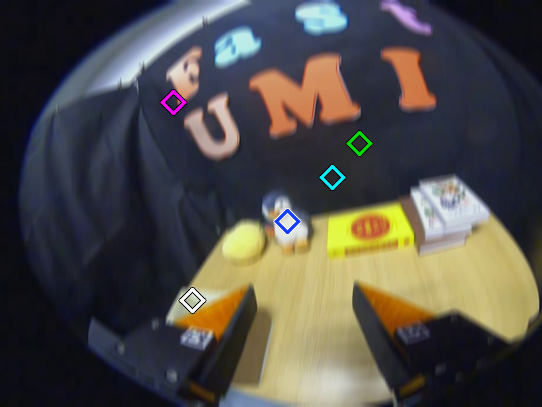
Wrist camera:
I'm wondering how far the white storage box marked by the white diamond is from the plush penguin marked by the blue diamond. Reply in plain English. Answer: The direct distance between the plush penguin marked by the blue diamond and the white storage box marked by the white diamond works out to 41.1 cm.
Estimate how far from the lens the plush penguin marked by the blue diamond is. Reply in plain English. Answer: The camera depth at the plush penguin marked by the blue diamond is 65.2 cm.
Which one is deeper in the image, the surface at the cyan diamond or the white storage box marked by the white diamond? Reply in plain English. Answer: Given the white storage box marked by the white diamond and the surface at the cyan diamond, the farther one from the lens is the surface at the cyan diamond.
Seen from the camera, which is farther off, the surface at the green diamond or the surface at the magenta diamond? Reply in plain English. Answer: In this photo, of the surface at the green diamond and the surface at the magenta diamond, the more distant one is the surface at the magenta diamond.
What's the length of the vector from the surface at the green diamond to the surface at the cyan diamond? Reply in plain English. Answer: The distance from the surface at the green diamond to the surface at the cyan diamond is 19.8 cm.
